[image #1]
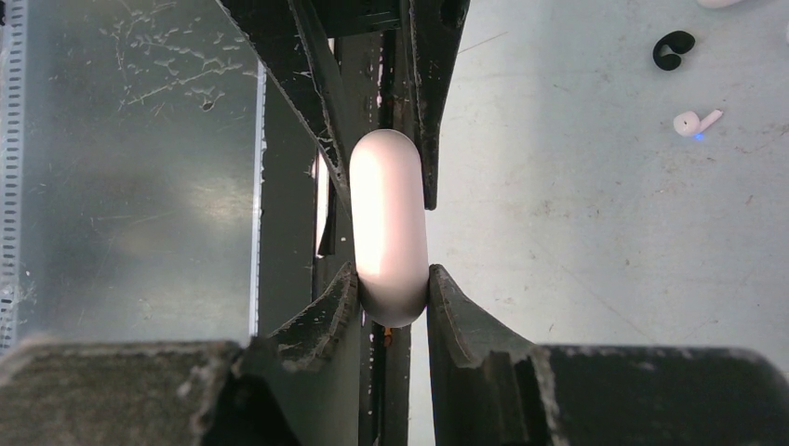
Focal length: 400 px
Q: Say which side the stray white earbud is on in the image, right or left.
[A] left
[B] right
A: [B] right
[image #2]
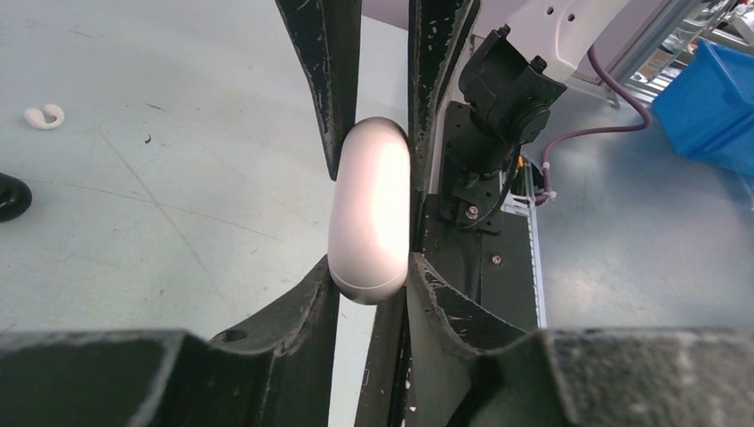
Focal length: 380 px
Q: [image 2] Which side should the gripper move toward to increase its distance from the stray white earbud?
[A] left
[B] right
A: [B] right
